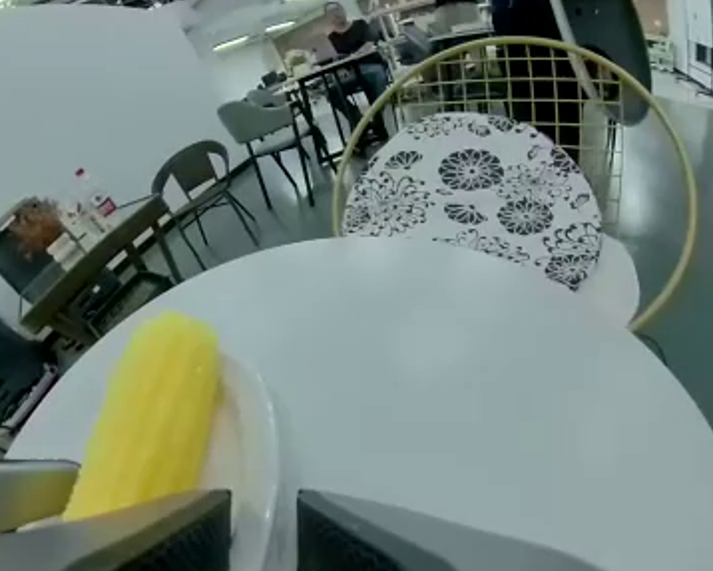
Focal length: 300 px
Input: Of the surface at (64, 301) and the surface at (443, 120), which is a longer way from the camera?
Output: the surface at (64, 301)
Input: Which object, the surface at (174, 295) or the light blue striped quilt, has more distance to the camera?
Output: not in the image
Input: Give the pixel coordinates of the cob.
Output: (142, 416)
